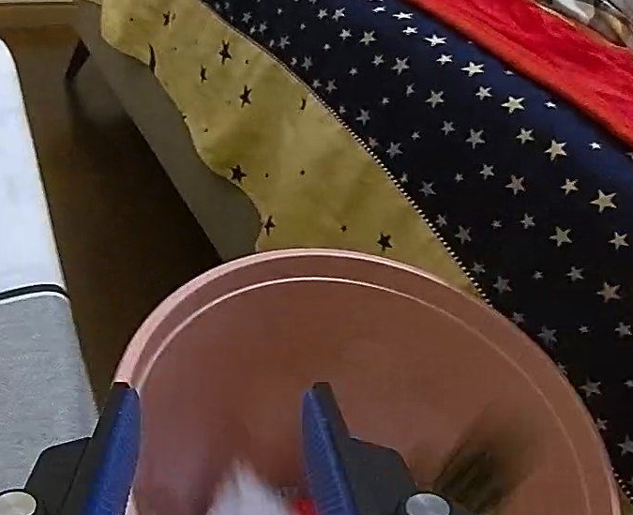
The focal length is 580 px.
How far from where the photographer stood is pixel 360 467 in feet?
0.304

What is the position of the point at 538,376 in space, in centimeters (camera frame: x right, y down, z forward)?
(12.8, 6.7, 30.9)

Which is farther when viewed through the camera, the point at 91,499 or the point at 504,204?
the point at 504,204

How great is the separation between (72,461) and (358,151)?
341 millimetres

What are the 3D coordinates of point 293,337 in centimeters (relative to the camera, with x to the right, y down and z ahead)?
(-1.3, 4.6, 33.5)

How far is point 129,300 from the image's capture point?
2.517 ft

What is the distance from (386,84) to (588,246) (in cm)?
17.5

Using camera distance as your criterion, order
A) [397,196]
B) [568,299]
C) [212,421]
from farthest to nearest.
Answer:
[397,196] > [212,421] > [568,299]

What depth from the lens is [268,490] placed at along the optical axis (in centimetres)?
40.4

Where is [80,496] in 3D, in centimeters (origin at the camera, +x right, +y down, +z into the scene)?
(-3.5, 3.7, 7.7)

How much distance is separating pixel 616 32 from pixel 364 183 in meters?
0.575

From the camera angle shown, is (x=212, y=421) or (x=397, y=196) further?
(x=397, y=196)

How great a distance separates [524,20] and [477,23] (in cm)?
6.2

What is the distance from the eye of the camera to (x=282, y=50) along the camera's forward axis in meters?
0.463

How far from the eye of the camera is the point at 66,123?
105.0cm

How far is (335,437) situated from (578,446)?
23.7cm

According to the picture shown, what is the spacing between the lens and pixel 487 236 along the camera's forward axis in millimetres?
330

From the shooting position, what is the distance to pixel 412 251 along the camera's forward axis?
377 millimetres

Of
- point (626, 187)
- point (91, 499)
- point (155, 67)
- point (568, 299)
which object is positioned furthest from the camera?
point (155, 67)

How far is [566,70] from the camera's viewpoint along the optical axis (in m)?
0.327

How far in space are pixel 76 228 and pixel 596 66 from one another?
0.755m

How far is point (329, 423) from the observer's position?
0.343ft

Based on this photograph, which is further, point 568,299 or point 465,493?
point 465,493
